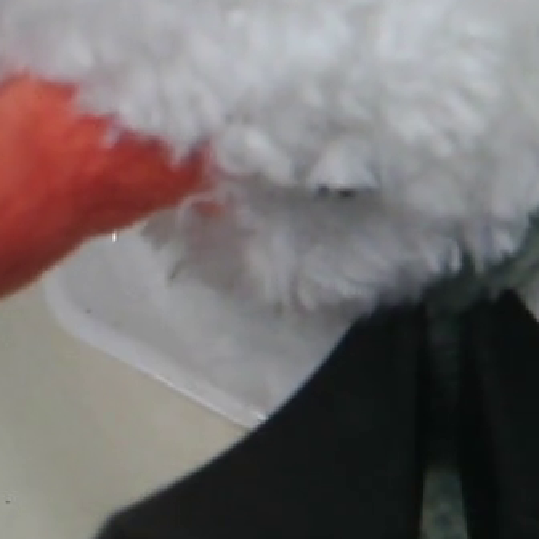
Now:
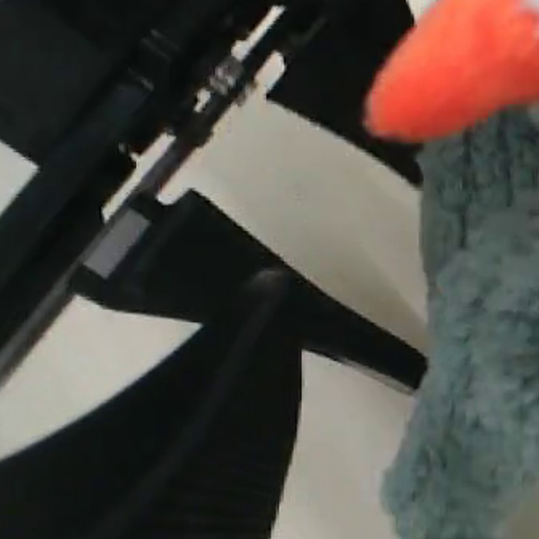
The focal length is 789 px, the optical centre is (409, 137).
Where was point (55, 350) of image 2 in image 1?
out of view
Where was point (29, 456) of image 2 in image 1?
on the gripper
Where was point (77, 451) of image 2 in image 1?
on the gripper
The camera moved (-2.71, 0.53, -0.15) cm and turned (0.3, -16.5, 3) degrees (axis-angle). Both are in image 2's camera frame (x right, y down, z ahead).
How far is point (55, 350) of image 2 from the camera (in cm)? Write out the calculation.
Same point in image 1: out of view, so can't triangulate
Depth: about 34.4 cm
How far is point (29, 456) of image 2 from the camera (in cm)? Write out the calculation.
Same point in image 1: it moves with the camera, so can't triangulate
Depth: about 6.9 cm
